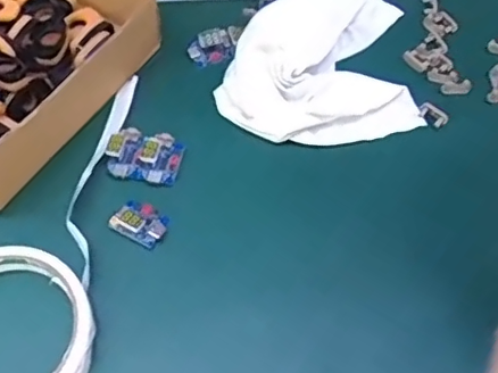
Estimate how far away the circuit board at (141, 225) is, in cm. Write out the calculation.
Edges: (116, 211), (164, 238)
Actual size ≈ 3.2 cm
Apparent size = √((164 - 116)² + (238 - 211)²) = 55 px
Focal length ≈ 640 px
Depth = focal length × actual size / apparent size = 640 × 3.2 / 55 = 37.2 cm
